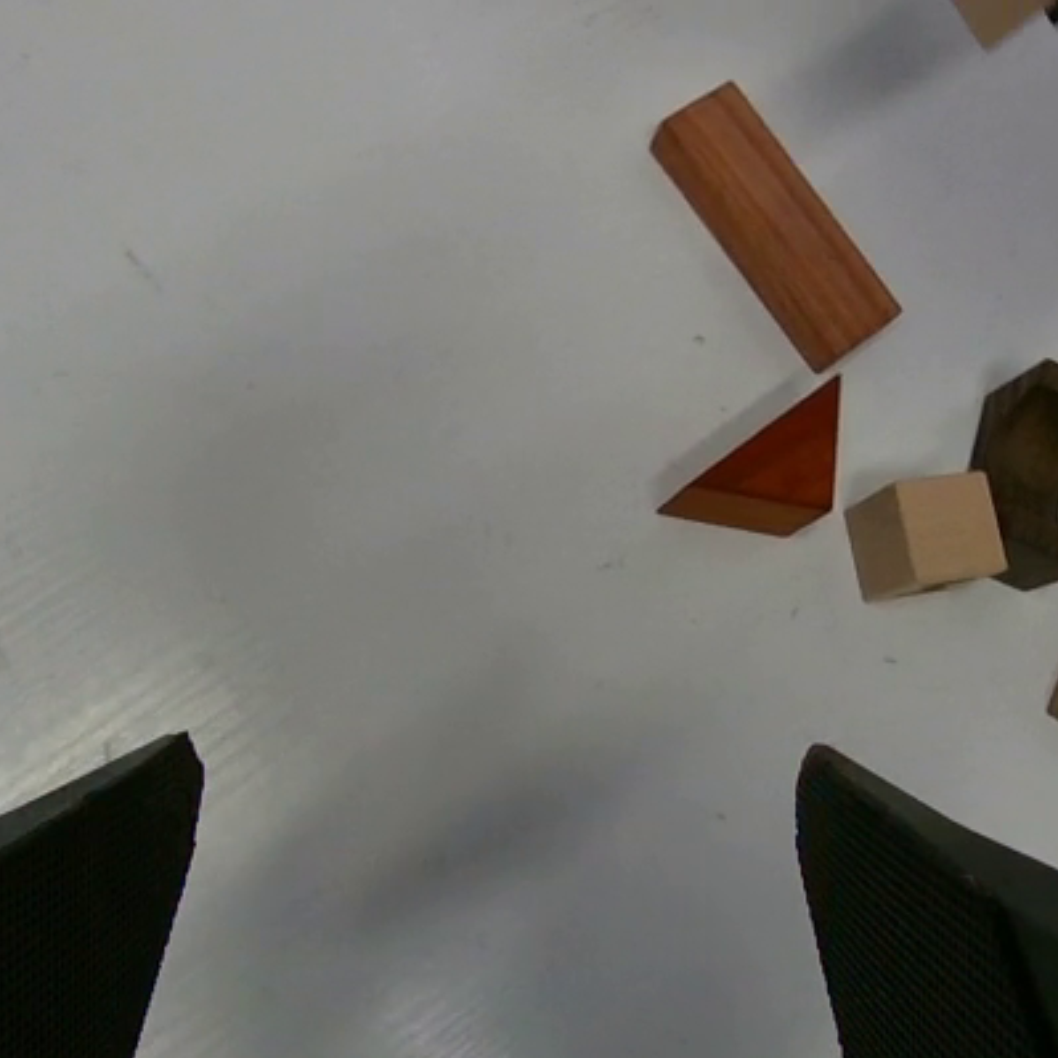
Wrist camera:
### Can you estimate how wide the bar located at 775,224 actually is? Roughly is fine. Tell me briefly.
The bar located at 775,224: about 32mm.

### Give me a length estimate for the bar located at 775,224. Roughly is fine. Tell me briefly.
close to 89mm

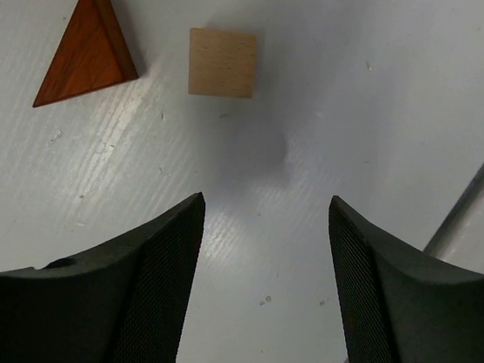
### Can you estimate how wide the loose tan cube located at 222,62 actually is? Roughly is fine. Tell me briefly.
The loose tan cube located at 222,62: about 30mm.

